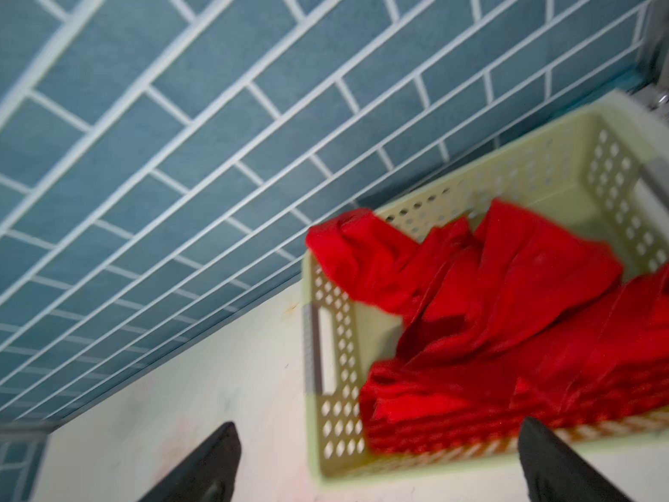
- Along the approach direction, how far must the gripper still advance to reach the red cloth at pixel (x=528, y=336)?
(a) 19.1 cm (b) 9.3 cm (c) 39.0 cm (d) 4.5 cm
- (b)
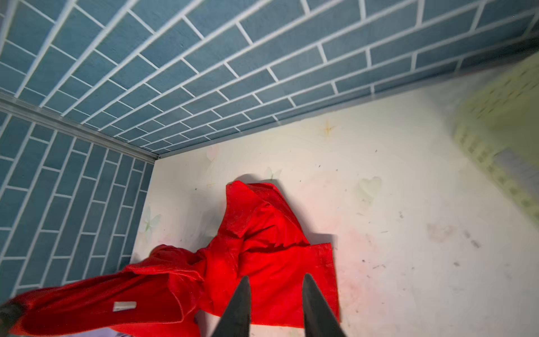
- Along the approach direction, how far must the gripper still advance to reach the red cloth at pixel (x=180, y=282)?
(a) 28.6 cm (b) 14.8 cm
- (b)
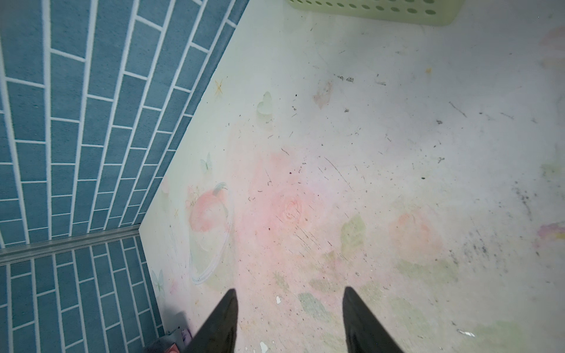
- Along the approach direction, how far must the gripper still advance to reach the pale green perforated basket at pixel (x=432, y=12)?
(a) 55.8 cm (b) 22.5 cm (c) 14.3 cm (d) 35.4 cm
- (c)
